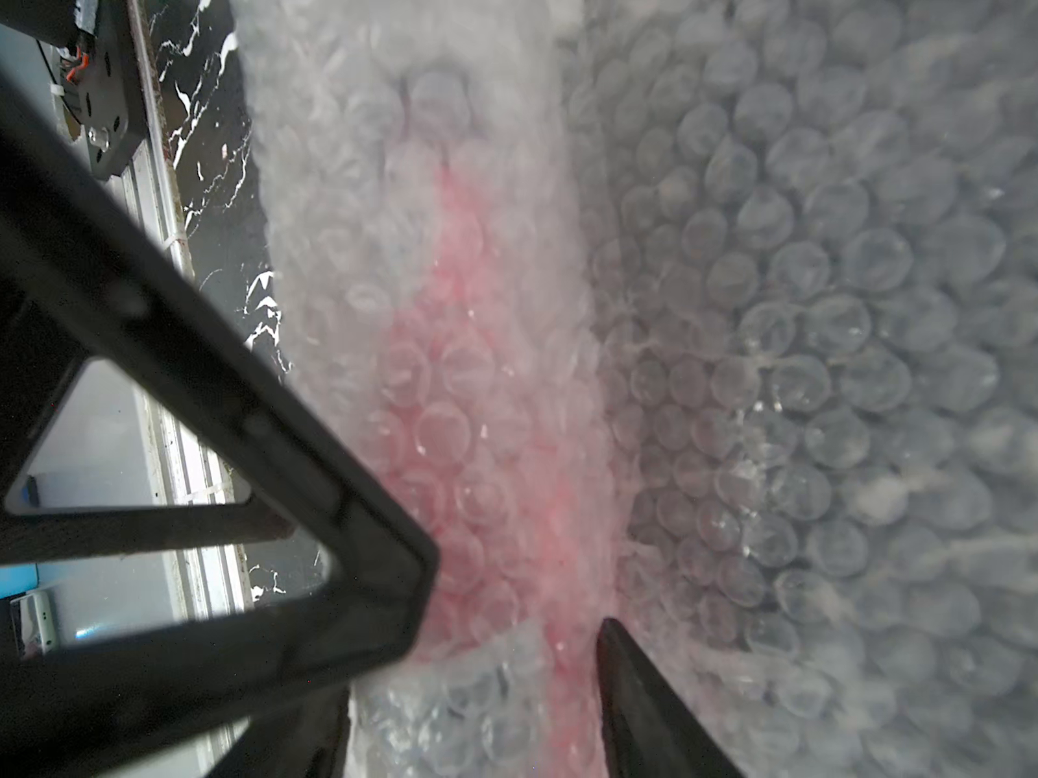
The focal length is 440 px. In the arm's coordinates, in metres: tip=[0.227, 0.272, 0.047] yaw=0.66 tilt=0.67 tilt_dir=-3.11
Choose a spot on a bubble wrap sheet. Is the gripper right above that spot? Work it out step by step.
Bubble wrap sheet: pixel (695, 268)
Going straight down, the gripper lands at: (552, 567)
Error right in the picture ≈ 0.034 m
Error up in the picture ≈ 0.077 m
Picture right, in the arm's axes = (cos(yaw), sin(yaw)) = (cos(0.66), sin(0.66)) = (0.790, 0.613)
Picture up, in the arm's axes = (-sin(yaw), cos(yaw)) = (-0.613, 0.790)
Move = error right × picture right + error up × picture up = 0.034 × (0.790, 0.613) + 0.077 × (-0.613, 0.790) = (-0.020, 0.082) m
Target = tip + move = (0.227, 0.272) + (-0.020, 0.082) = (0.207, 0.354) m
Distance to move = √((-0.020)² + 0.082²) = 0.084 m
Lined up (within 0.02 m)? 0.084 ≥ 0.02, so no
